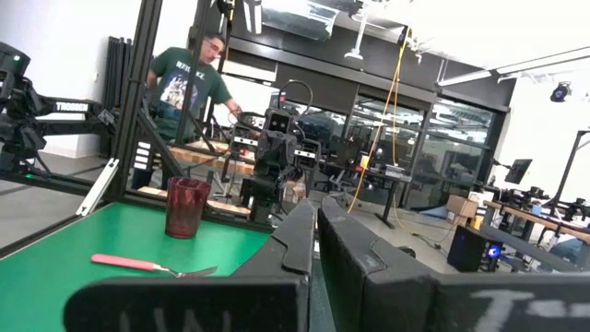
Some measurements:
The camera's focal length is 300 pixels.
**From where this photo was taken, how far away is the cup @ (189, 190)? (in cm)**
61.1 cm

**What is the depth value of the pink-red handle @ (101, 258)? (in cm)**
47.6 cm

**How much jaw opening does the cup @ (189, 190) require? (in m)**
0.070 m

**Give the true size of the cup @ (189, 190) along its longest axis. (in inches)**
5.0 in

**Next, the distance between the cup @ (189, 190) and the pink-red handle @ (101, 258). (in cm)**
19.2 cm

